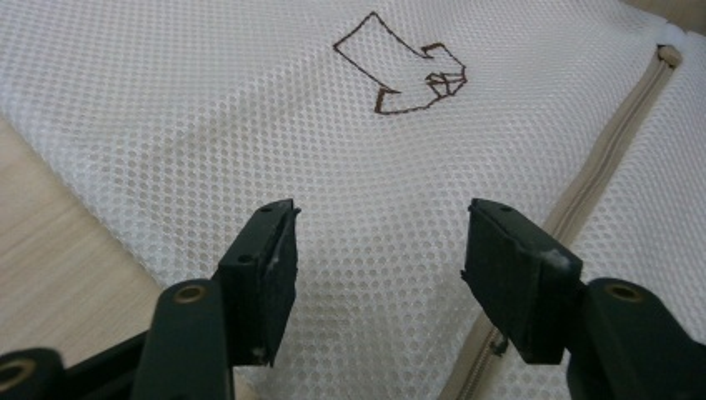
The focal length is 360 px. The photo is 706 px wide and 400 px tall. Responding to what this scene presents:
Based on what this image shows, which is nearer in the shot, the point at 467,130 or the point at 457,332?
the point at 457,332

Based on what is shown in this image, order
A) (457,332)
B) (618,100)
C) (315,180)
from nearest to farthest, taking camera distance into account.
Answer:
(457,332), (315,180), (618,100)

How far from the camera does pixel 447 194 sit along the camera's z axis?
141mm

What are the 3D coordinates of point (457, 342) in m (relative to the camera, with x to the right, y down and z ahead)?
(0.036, 0.049, 0.122)

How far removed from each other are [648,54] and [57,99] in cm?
30.3

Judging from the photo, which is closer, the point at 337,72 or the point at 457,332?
the point at 457,332

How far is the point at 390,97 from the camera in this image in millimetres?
171

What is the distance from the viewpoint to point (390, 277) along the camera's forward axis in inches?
5.10

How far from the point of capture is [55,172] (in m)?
0.136

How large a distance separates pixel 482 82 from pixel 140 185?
164mm

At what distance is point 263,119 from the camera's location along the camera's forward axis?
157 mm

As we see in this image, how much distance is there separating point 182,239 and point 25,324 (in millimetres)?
52

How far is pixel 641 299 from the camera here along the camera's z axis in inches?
2.45

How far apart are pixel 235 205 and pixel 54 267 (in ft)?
0.206

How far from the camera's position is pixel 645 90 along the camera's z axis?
0.190 meters

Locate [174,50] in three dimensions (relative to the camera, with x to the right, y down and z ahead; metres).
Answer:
(-0.083, -0.070, 0.169)

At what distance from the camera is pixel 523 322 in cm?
7.1
